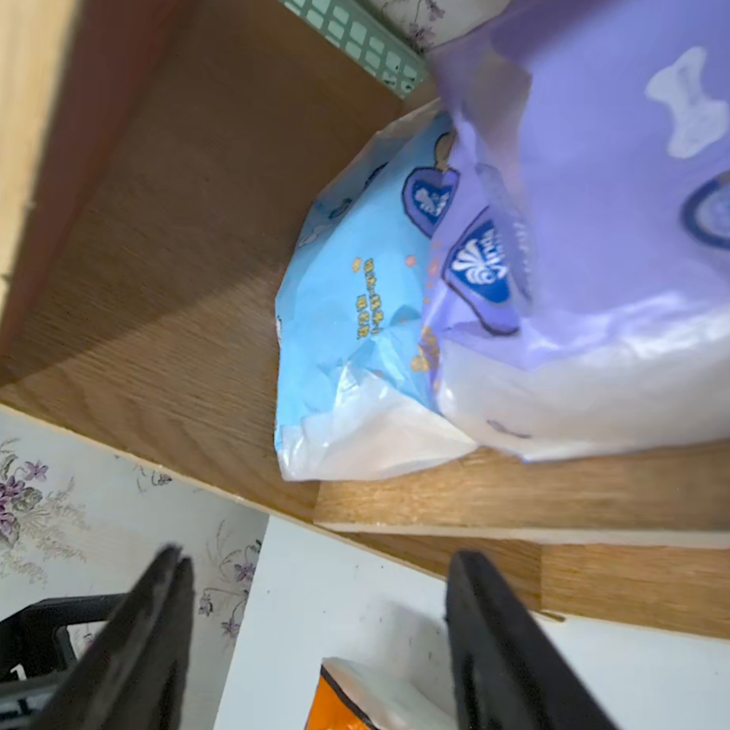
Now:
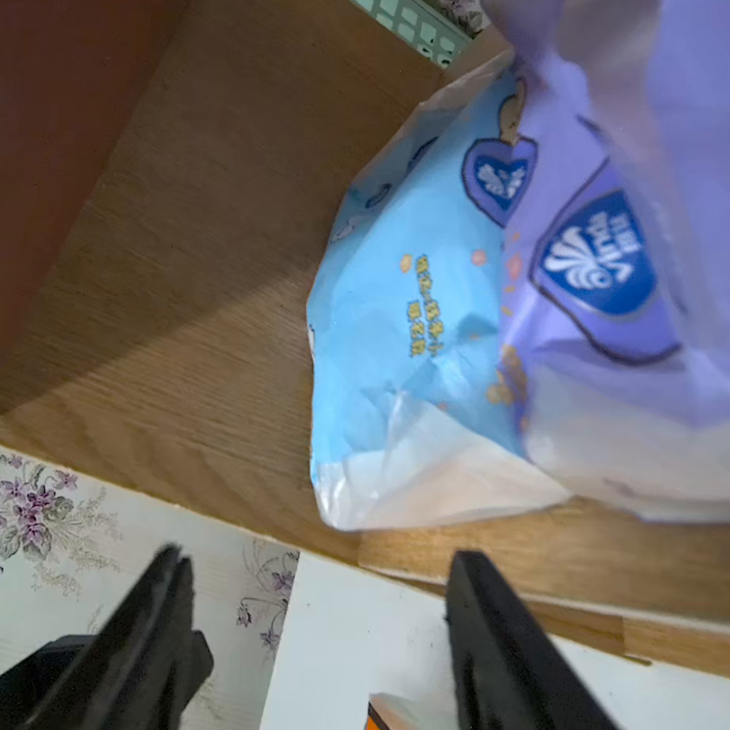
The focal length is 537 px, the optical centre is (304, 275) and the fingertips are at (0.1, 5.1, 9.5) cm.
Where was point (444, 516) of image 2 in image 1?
[383, 470]
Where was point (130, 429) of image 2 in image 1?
[122, 400]
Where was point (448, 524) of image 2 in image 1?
[387, 478]
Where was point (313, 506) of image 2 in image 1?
[276, 470]
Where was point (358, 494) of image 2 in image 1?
[312, 446]
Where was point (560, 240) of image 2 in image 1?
[463, 248]
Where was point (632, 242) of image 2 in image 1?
[504, 250]
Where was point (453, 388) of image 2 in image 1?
[386, 360]
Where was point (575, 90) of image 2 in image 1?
[470, 142]
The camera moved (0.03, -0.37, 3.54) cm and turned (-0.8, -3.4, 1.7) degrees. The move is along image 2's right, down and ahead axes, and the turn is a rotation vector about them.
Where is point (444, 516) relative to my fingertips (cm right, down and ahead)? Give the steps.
In image 1: (383, 470)
Lens distortion: small
Without the rotation = (383, 470) rotated by (0.8, 3.4, -1.7) degrees = (421, 461)
Parallax in y = 461 - 516 = -55 px
Pixels from centre = 461 - 275 = 186 px
Depth = (focal length * move down - pixels from centre * move ahead) / parallax = (537 * (-0.37) - 186 * 3.54) / (-55) = (-198.69 - 658.44) / (-55) = -857.13 / (-55) = 15.6 cm
Right of the camera: about 4.1 cm
Down from the camera: about 6.5 cm
From the fingertips = (right, down, depth) - fingertips = (4.1, 6.5, 15.6) - (0.1, 5.1, 9.5) = (4.0, 1.4, 6.1) cm
Between the fingers? no
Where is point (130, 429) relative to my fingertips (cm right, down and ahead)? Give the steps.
In image 1: (122, 400)
Lens distortion: small
Without the rotation = (122, 400) rotated by (0.8, 3.4, -1.7) degrees = (161, 395)
Parallax in y = 395 - 429 = -34 px
Pixels from centre = 395 - 275 = 120 px
Depth = (focal length * move down - pixels from centre * move ahead) / parallax = (537 * (-0.37) - 120 * 3.54) / (-34) = (-198.69 - 424.8) / (-34) = -623.49 / (-34) = 18.3 cm
Right of the camera: about -6.0 cm
Down from the camera: about 4.9 cm
From the fingertips = (right, down, depth) - fingertips = (-6.0, 4.9, 18.3) - (0.1, 5.1, 9.5) = (-6.1, -0.2, 8.8) cm
Between the fingers? no
